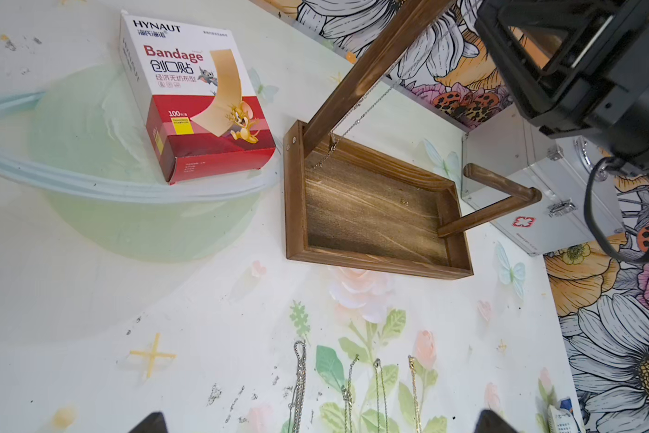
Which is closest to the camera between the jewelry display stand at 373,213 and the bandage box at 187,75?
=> The bandage box
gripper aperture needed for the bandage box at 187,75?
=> 11.1 cm
